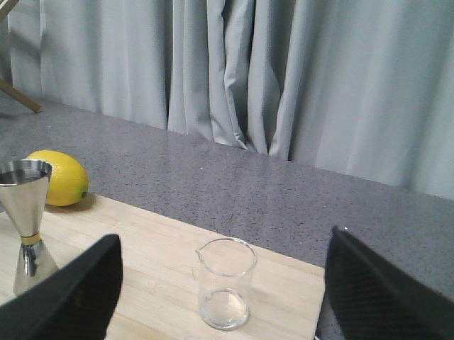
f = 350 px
1. To keep clear of the lemon, should the operator jog the gripper to the left or right, as seen in the camera image?
(A) left (B) right
B
2. If the gripper moved right, as seen from its wrist camera, would that carry it toward the lemon?
(A) no (B) yes
A
3. If the gripper slid straight sideways into the jigger, which side of the jigger, as the camera sees it, would take the hit, right or left?
(A) right (B) left
A
4. Suppose the picture is rotated 360 degrees. Which side of the gripper would the jigger then be on, right or left?
(A) right (B) left
B
